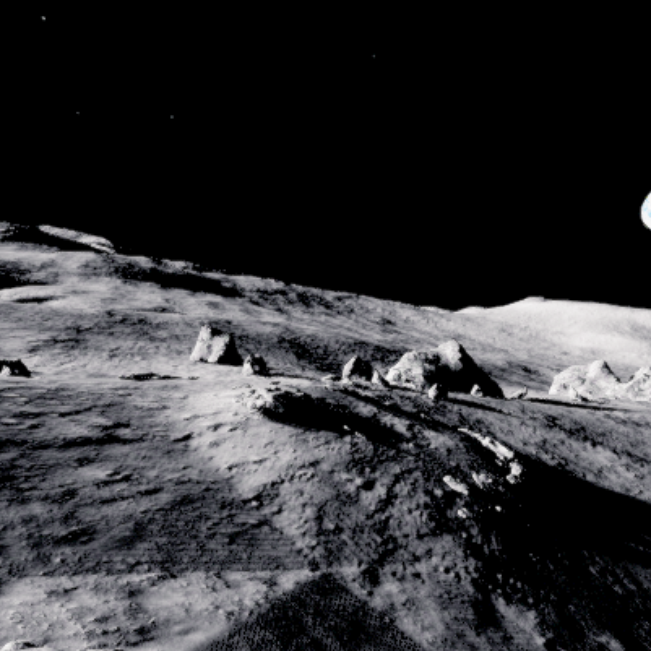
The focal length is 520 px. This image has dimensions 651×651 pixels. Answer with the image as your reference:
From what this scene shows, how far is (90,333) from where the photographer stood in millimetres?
71260

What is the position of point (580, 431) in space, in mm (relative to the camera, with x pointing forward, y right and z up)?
(46211, 21461, -9138)

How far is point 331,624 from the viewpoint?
369 inches

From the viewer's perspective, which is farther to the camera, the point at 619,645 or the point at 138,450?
the point at 138,450

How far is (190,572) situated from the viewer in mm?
10216

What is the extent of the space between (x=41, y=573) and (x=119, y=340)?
220 ft

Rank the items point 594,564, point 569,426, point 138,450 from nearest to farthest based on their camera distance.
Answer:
point 138,450 → point 594,564 → point 569,426

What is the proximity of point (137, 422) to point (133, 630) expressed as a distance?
45.0 ft

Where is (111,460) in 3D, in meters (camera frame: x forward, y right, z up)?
(15.11, -6.52, -4.11)

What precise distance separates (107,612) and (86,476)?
6926 mm

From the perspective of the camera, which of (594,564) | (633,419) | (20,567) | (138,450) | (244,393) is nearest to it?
(20,567)

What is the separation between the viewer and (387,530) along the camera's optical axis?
16.0 meters

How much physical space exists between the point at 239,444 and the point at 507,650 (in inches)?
435

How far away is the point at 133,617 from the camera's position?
724 cm

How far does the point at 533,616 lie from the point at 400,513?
4865 millimetres

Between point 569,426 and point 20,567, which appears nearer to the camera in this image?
point 20,567

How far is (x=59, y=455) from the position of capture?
14387 millimetres

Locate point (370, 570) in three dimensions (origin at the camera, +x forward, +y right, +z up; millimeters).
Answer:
(13191, 1090, -6241)

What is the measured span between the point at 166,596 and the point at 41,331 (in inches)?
2667

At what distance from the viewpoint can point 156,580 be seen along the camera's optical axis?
30.4 ft

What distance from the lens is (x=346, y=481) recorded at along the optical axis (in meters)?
18.4

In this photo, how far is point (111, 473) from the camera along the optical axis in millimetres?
14051
